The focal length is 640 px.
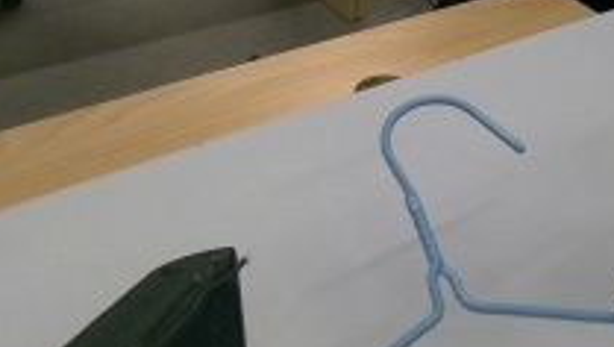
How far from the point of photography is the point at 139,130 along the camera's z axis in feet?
1.438

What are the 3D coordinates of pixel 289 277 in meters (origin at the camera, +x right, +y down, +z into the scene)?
(-0.008, 0.051, 0.316)

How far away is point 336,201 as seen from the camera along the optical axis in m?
0.356

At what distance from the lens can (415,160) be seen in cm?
38.2

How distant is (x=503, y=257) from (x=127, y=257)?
7.41 inches

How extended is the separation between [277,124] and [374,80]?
0.107 m

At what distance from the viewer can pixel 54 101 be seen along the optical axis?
1.456 metres

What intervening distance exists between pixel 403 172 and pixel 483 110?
86 mm

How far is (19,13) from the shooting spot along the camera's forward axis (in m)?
1.727

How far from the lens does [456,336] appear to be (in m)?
0.285

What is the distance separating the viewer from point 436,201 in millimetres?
355

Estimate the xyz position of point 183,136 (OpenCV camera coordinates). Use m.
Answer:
(-0.075, -0.022, 0.434)

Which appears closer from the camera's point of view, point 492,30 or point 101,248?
point 101,248

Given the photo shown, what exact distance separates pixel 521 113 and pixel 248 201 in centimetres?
19.2

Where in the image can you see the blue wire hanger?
(436, 277)

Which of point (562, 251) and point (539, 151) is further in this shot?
point (539, 151)

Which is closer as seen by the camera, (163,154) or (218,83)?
(163,154)

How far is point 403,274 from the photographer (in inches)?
12.40
